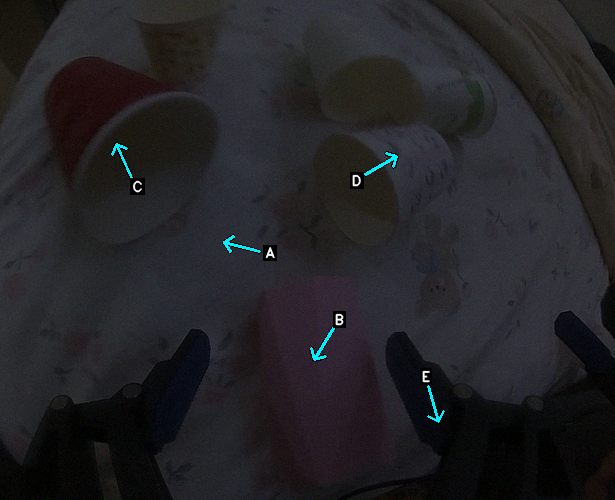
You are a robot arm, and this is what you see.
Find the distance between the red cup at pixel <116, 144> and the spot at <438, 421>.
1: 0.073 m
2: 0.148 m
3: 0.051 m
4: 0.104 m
2

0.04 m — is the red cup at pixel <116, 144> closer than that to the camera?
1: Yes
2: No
2

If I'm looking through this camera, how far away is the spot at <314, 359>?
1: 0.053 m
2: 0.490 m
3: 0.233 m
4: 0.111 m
4

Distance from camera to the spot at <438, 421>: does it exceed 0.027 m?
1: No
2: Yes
2

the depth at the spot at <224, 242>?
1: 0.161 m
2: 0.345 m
1

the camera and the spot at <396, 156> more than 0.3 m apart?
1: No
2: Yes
1

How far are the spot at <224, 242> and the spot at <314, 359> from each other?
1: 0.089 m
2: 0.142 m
1

